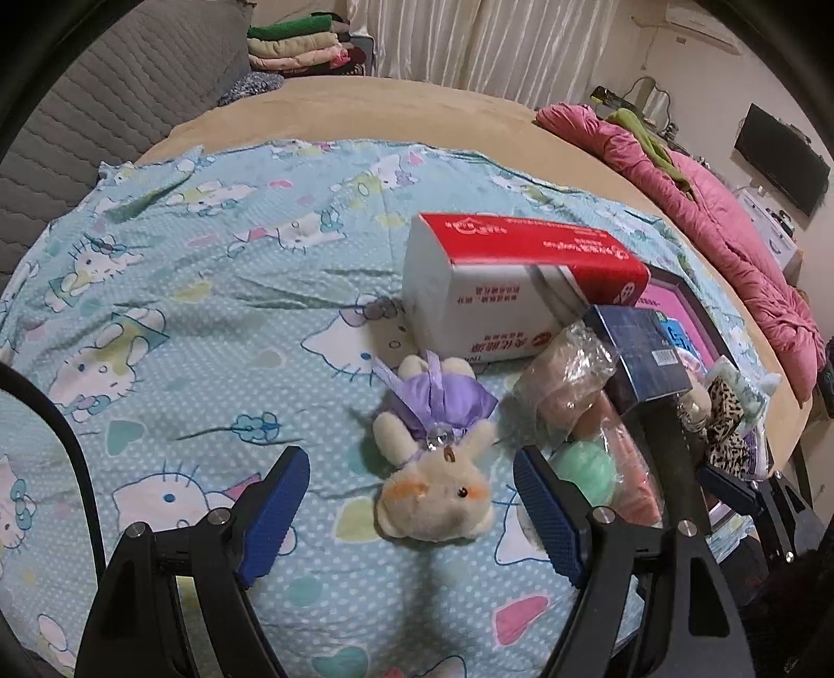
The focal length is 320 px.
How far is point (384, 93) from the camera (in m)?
0.777
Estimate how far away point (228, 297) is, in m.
0.214
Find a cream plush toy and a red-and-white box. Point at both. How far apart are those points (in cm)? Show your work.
Cream plush toy: at (436, 429), depth ≈ 15.8 cm
Red-and-white box: at (490, 288), depth ≈ 16.7 cm
Gap in the image plane ≈ 8.0 cm
Depth gap = 16.7 - 15.8 = 0.9 cm
Straight-line distance = √(gap in the image plane² + depth gap²) = √(8.0² + 0.9²) = 8.1 cm
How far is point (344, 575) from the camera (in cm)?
13.1
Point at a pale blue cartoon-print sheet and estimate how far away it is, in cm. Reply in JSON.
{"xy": [204, 316], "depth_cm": 20.0}
